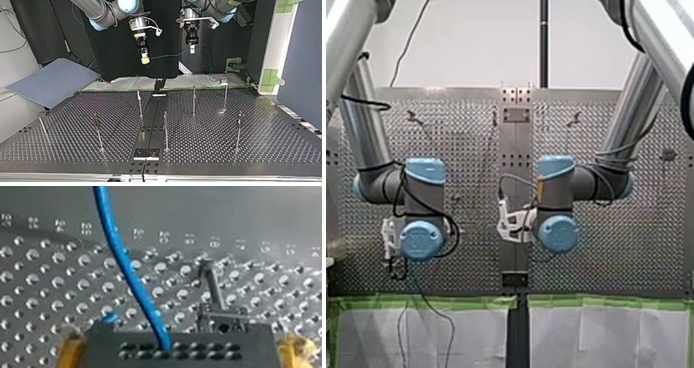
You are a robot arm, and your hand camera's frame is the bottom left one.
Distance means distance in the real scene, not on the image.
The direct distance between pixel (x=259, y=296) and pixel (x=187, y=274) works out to 6.2 cm.
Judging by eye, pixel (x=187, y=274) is 44.3 cm from the camera.
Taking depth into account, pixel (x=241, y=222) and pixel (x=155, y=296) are 8.9 cm apart.
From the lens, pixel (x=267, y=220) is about 42.9 cm away.
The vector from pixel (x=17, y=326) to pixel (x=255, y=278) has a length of 19.7 cm.
